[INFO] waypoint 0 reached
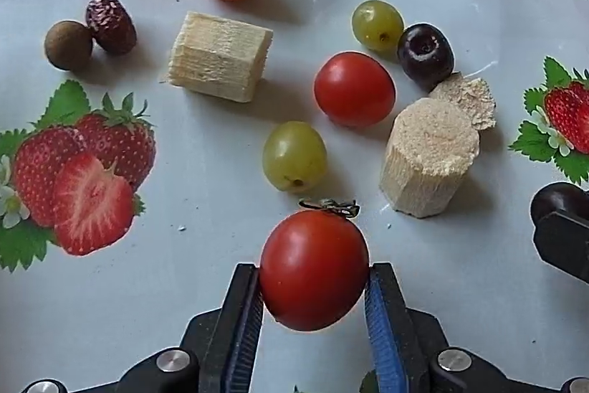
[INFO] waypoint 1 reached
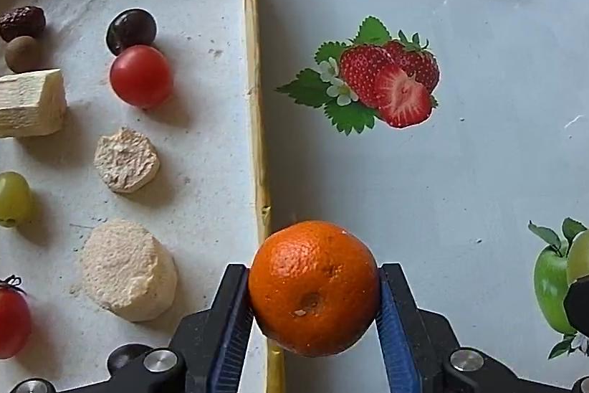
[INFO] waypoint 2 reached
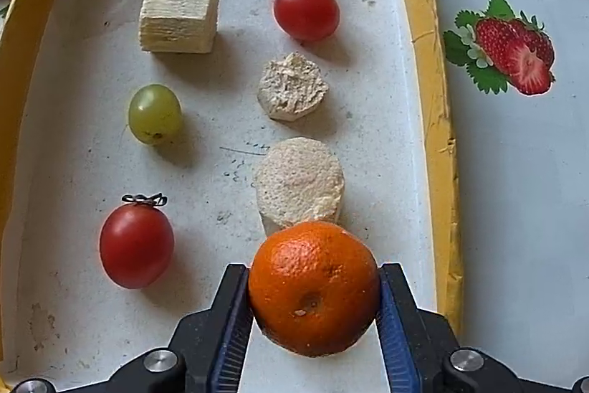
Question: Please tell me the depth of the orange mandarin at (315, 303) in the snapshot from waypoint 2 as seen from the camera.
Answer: The depth is 10.1 cm.

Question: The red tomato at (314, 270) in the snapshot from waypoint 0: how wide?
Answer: Looks like 2.9 cm.

